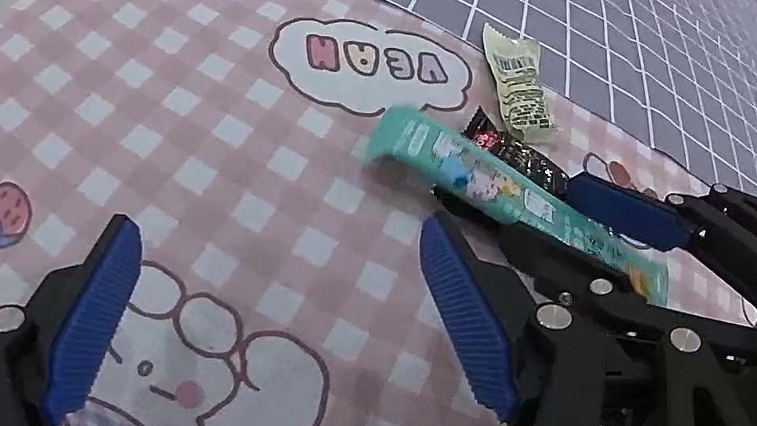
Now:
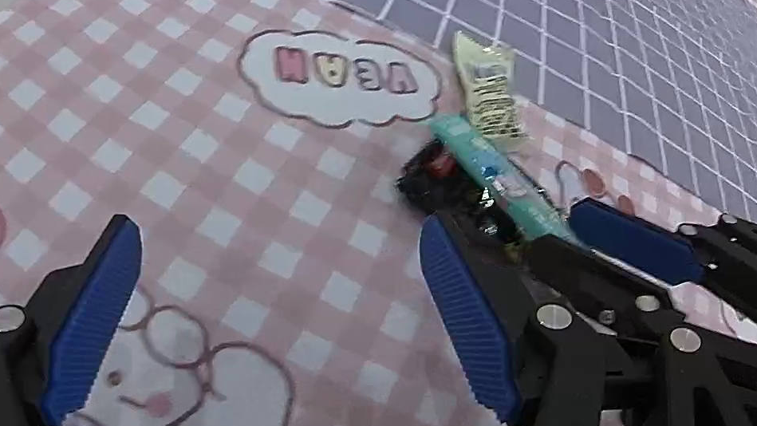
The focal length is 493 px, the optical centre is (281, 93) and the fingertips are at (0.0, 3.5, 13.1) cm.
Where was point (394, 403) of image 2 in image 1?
[429, 393]
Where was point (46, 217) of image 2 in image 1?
[75, 202]
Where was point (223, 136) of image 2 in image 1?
[255, 123]
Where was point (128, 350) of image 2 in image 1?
[159, 338]
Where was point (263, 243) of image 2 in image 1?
[297, 230]
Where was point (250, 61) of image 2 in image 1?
[281, 48]
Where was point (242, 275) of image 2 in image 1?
[276, 263]
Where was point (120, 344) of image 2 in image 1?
[151, 332]
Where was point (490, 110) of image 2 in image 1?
[520, 101]
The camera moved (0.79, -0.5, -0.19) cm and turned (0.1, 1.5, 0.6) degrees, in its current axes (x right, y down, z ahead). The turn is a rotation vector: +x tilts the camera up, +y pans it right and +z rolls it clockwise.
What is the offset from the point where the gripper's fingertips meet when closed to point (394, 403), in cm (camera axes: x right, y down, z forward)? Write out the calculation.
In image 1: (429, 393)
Lens distortion: too large to triangulate
Depth ≈ 13.3 cm
Right of the camera ≈ 3.6 cm
Down from the camera ≈ 10.0 cm
From the fingertips = (right, down, depth) - fingertips = (3.6, 10.0, 13.3) - (0.0, 3.5, 13.1) = (3.6, 6.5, 0.2) cm
If I closed now, would that point be between the fingertips? no
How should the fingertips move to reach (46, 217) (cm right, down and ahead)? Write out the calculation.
In image 1: (75, 202)
Lens distortion: too large to triangulate
Depth ≈ 15.4 cm
Right of the camera ≈ -8.2 cm
Down from the camera ≈ 4.3 cm
From the fingertips = (right, down, depth) - fingertips = (-8.2, 4.3, 15.4) - (0.0, 3.5, 13.1) = (-8.2, 0.8, 2.3) cm
If I closed now, would that point be between the fingertips? no
